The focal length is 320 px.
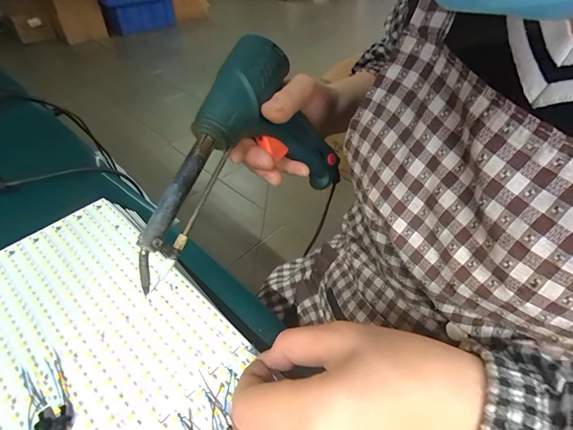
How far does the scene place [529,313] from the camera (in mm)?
167

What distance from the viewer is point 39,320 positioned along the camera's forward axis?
0.224 metres

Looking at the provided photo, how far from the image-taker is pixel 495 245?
169 millimetres

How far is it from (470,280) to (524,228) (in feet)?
0.141

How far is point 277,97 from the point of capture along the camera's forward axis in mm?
233

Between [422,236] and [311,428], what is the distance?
0.427 feet

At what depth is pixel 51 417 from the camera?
18.0 cm

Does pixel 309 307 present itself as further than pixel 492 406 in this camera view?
Yes

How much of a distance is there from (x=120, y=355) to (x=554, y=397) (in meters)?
0.237

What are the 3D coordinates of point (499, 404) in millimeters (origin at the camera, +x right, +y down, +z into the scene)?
(92, 82, 139)

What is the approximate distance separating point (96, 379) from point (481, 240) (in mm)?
244

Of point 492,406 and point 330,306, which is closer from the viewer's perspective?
point 492,406

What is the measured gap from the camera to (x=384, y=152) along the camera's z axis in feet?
0.701

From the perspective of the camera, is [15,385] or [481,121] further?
[15,385]

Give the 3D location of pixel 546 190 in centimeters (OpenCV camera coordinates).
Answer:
(12.4, -1.2, 15.3)

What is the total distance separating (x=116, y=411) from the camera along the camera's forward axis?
0.622ft

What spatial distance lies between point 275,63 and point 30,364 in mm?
260

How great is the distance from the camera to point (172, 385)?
7.89 inches

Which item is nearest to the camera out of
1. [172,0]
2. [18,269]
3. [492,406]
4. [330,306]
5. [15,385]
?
[492,406]

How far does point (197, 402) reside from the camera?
0.195 meters

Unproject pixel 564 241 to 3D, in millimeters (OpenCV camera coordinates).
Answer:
(126, 12, 146)

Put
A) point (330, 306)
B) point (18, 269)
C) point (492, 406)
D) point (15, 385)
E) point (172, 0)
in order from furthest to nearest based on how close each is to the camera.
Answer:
1. point (172, 0)
2. point (330, 306)
3. point (18, 269)
4. point (15, 385)
5. point (492, 406)

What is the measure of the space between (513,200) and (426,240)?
2.19 inches
